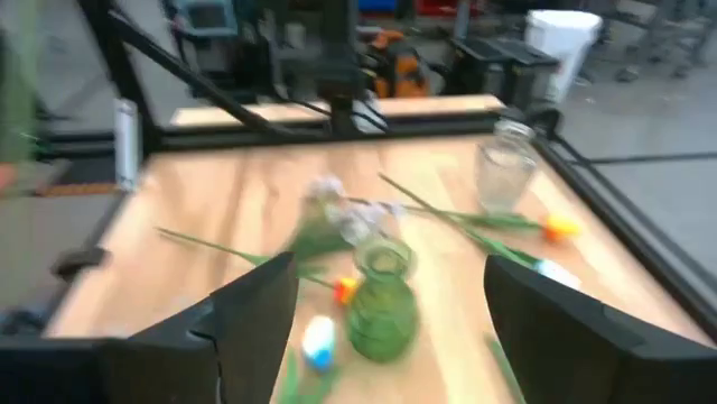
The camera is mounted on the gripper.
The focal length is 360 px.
the green vase located at <381, 302> vertical alignment error from the gripper axis, hand camera (millimeters): 139 down
